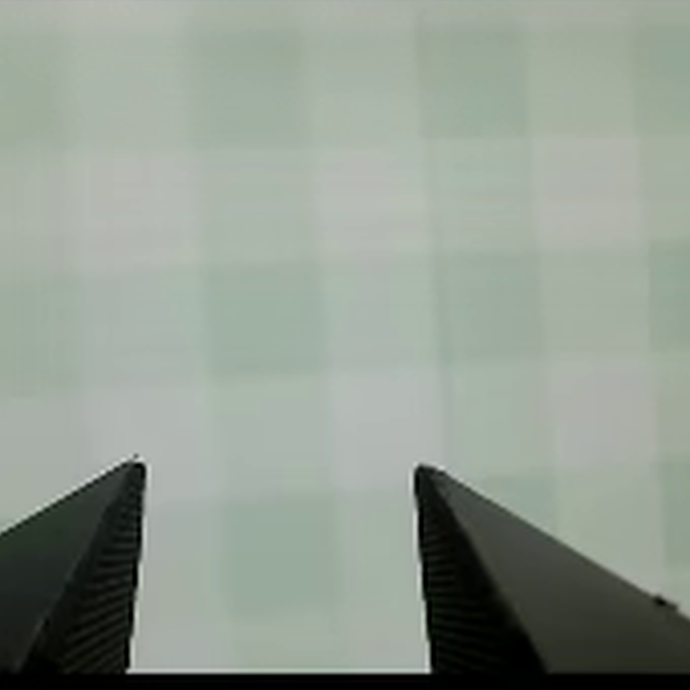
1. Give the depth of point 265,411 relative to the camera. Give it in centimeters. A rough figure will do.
roughly 32 cm
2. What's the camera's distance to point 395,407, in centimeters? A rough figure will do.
roughly 33 cm
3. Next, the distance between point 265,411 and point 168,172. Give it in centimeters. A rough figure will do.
roughly 8 cm
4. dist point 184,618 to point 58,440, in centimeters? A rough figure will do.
roughly 7 cm
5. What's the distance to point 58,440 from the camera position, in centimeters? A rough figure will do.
roughly 31 cm
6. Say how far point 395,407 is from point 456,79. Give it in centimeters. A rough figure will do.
roughly 11 cm
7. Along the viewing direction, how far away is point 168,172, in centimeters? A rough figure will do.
roughly 31 cm
